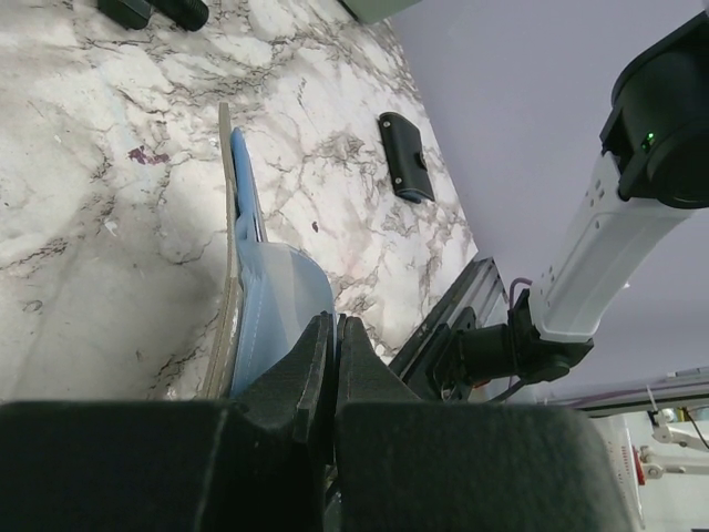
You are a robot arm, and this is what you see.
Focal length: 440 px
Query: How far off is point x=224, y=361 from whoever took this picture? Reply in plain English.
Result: The camera sees point x=224, y=361 at a depth of 10.4cm.
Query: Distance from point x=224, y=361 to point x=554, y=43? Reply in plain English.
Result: A string stretched from point x=554, y=43 to point x=224, y=361 would measure 73.5cm.
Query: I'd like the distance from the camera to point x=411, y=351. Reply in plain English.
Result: From the viewpoint of this photo, point x=411, y=351 is 44.3cm away.
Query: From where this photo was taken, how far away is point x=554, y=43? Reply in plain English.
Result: The camera sees point x=554, y=43 at a depth of 65.0cm.
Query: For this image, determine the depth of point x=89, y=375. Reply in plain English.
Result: Point x=89, y=375 appears at a camera distance of 18.2cm.
